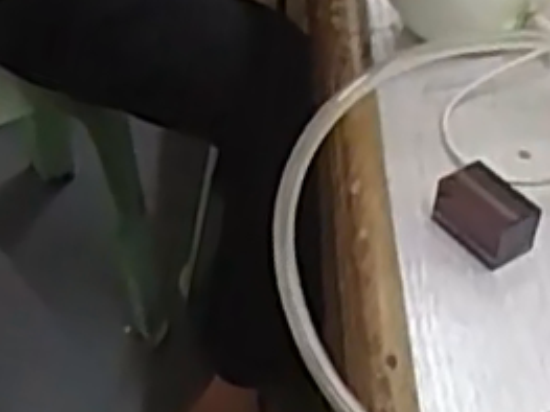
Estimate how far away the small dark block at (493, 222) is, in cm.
51.1
